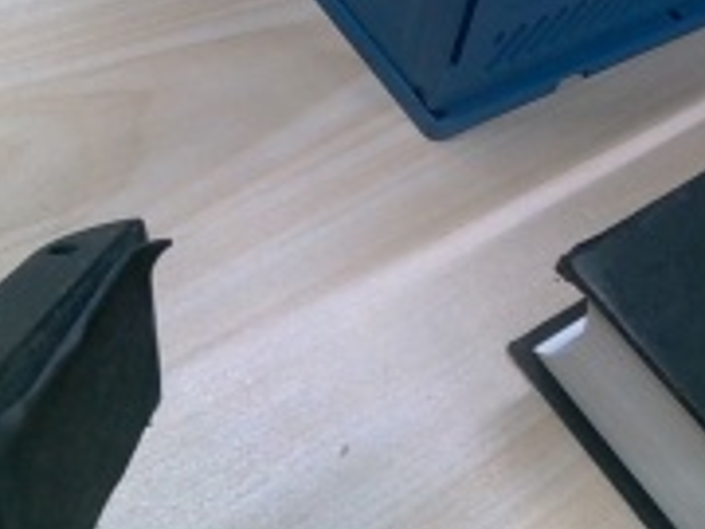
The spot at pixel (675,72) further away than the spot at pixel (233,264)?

yes

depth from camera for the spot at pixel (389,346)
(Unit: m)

0.171

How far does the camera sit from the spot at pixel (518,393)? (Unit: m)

0.170

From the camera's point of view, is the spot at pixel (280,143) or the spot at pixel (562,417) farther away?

spot at pixel (280,143)

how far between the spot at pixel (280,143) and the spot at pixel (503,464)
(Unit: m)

0.085

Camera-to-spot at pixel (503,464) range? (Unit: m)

0.162

